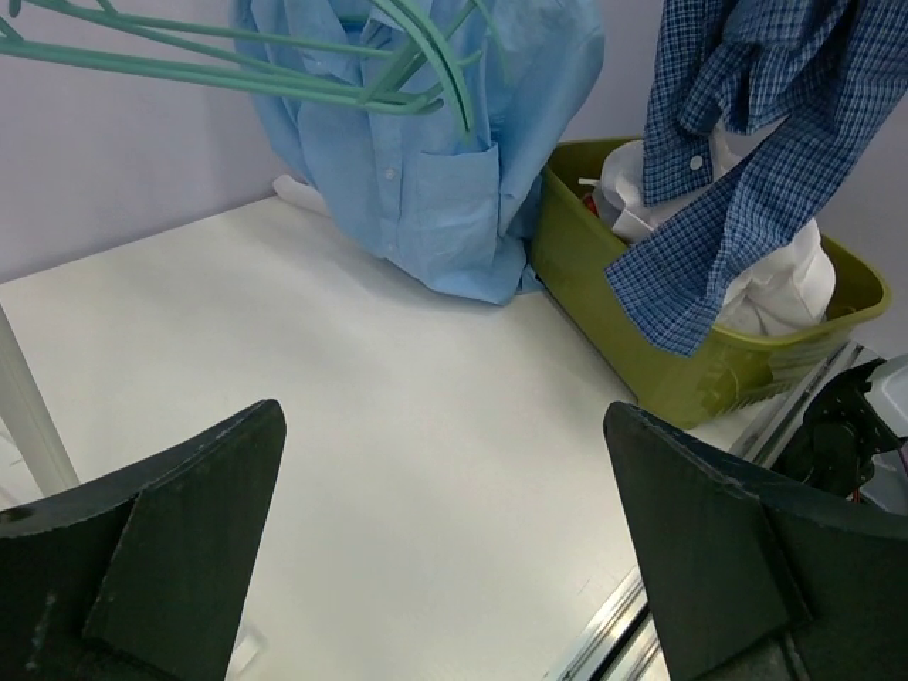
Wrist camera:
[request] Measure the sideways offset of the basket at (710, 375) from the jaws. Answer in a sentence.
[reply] The TCP must translate sideways to align with the basket at (710, 375), by 24.1 cm right.
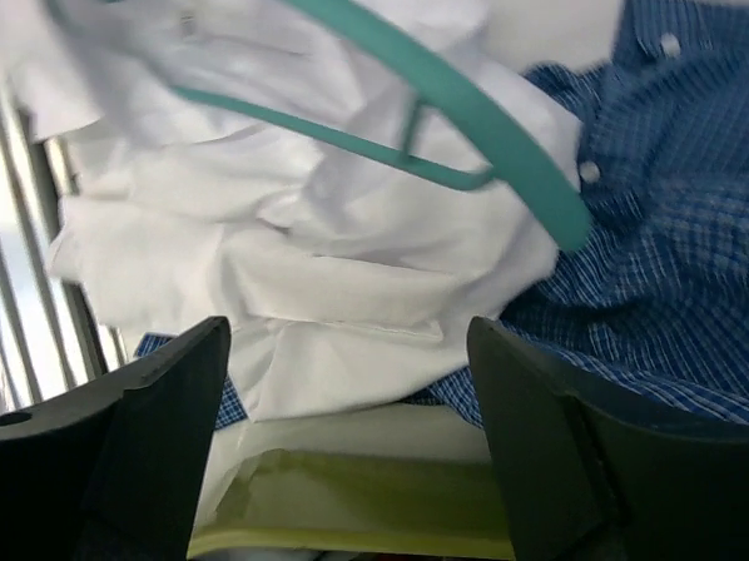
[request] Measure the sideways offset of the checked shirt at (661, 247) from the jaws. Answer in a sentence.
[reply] The TCP must translate sideways to align with the checked shirt at (661, 247), by 16.4 cm right.
